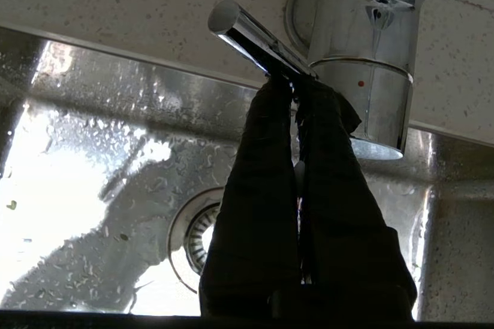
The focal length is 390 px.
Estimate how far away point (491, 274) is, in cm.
37.9
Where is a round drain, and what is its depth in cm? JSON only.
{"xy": [192, 226], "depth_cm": 40.8}
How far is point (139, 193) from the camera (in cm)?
40.3
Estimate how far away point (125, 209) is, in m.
0.399
